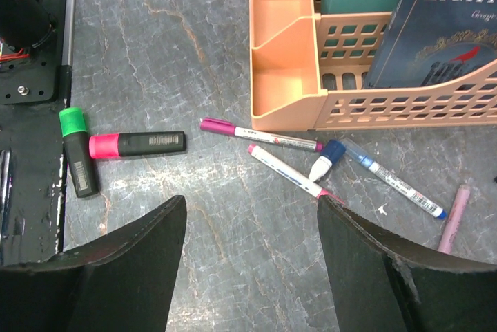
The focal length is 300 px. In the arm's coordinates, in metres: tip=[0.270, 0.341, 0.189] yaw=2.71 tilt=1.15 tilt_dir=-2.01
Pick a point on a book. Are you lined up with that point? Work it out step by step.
Book: at (448, 36)
Where the gripper would land if it went straight down: (252, 226)
Offset right in the image ≈ 0.167 m
Offset up in the image ≈ 0.149 m
Image right, in the arm's axes = (cos(yaw), sin(yaw)) = (cos(2.71), sin(2.71)) = (-0.908, 0.418)
Image up, in the arm's axes = (-sin(yaw), cos(yaw)) = (-0.418, -0.908)
Move = offset right * image right + offset up * image up = 0.167 * (-0.908, 0.418) + 0.149 * (-0.418, -0.908) = (-0.214, -0.065) m
Target = tip + move = (0.270, 0.341) + (-0.214, -0.065) = (0.056, 0.276) m
Distance to move = sqrt((-0.214)^2 + (-0.065)^2) = 0.224 m
Lined up (within 0.02 m)? 0.224 >= 0.02, so no
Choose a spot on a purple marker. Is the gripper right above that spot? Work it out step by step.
Purple marker: at (216, 126)
Where the gripper would land if it went straight down: (252, 226)
Offset right in the image ≈ -0.041 m
Offset up in the image ≈ 0.112 m
Image right, in the arm's axes = (cos(yaw), sin(yaw)) = (cos(2.71), sin(2.71)) = (-0.908, 0.418)
Image up, in the arm's axes = (-sin(yaw), cos(yaw)) = (-0.418, -0.908)
Move = offset right * image right + offset up * image up = -0.041 * (-0.908, 0.418) + 0.112 * (-0.418, -0.908) = (-0.010, -0.119) m
Target = tip + move = (0.270, 0.341) + (-0.010, -0.119) = (0.260, 0.222) m
Distance to move = sqrt((-0.010)^2 + (-0.119)^2) = 0.119 m
Lined up (within 0.02 m)? 0.119 >= 0.02, so no
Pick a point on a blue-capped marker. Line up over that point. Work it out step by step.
Blue-capped marker: at (332, 152)
Where the gripper would land if it went straight down: (252, 226)
Offset right in the image ≈ 0.087 m
Offset up in the image ≈ 0.076 m
Image right, in the arm's axes = (cos(yaw), sin(yaw)) = (cos(2.71), sin(2.71)) = (-0.908, 0.418)
Image up, in the arm's axes = (-sin(yaw), cos(yaw)) = (-0.418, -0.908)
Move = offset right * image right + offset up * image up = 0.087 * (-0.908, 0.418) + 0.076 * (-0.418, -0.908) = (-0.111, -0.033) m
Target = tip + move = (0.270, 0.341) + (-0.111, -0.033) = (0.159, 0.308) m
Distance to move = sqrt((-0.111)^2 + (-0.033)^2) = 0.116 m
Lined up already (within 0.02 m)? 0.116 >= 0.02, so no
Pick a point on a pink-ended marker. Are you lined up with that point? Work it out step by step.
Pink-ended marker: at (462, 196)
Where the gripper would land if it went straight down: (252, 226)
Offset right in the image ≈ 0.224 m
Offset up in the image ≈ 0.028 m
Image right, in the arm's axes = (cos(yaw), sin(yaw)) = (cos(2.71), sin(2.71)) = (-0.908, 0.418)
Image up, in the arm's axes = (-sin(yaw), cos(yaw)) = (-0.418, -0.908)
Move = offset right * image right + offset up * image up = 0.224 * (-0.908, 0.418) + 0.028 * (-0.418, -0.908) = (-0.215, 0.068) m
Target = tip + move = (0.270, 0.341) + (-0.215, 0.068) = (0.055, 0.409) m
Distance to move = sqrt((-0.215)^2 + 0.068^2) = 0.225 m
Lined up (within 0.02 m)? 0.225 >= 0.02, so no
